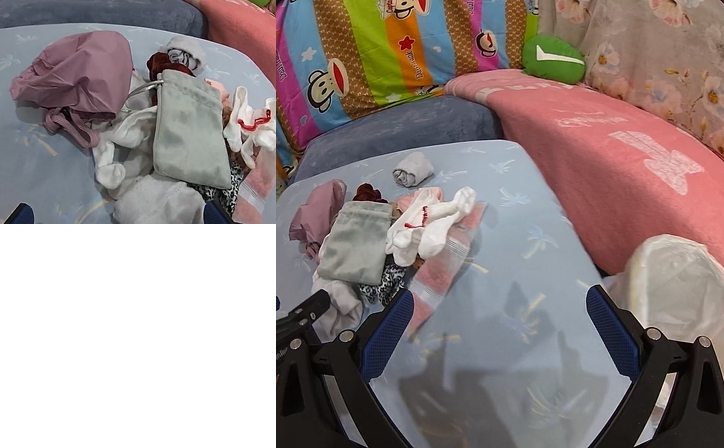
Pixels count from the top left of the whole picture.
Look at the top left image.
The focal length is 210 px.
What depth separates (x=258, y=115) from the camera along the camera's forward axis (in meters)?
0.194

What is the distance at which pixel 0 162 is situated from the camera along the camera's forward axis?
0.499 ft

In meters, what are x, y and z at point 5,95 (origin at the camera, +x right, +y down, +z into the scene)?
(-0.155, -0.026, 0.211)

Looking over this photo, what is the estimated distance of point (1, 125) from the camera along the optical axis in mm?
180

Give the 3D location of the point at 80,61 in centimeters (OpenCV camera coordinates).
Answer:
(-4.1, -3.8, 14.6)

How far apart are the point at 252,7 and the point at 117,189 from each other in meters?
0.957

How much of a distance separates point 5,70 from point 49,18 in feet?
0.794

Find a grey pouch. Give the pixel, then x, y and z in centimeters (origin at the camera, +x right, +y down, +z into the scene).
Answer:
(189,131), at (3.8, 1.4, 15.2)

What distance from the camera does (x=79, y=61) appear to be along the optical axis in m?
0.146

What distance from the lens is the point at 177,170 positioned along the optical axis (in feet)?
0.421

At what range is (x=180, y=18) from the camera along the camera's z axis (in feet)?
1.995

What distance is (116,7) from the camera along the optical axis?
517 millimetres

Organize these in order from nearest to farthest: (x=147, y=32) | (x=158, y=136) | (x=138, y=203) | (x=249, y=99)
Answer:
(x=138, y=203) < (x=158, y=136) < (x=249, y=99) < (x=147, y=32)

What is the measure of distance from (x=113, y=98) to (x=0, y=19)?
0.438 m

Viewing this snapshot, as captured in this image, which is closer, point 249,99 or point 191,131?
point 191,131

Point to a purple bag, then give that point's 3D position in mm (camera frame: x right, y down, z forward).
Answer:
[77, 81], at (-44, -24, 150)

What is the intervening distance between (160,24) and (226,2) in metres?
0.285

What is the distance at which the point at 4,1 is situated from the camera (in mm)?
474

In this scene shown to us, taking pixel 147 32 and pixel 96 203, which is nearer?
pixel 96 203
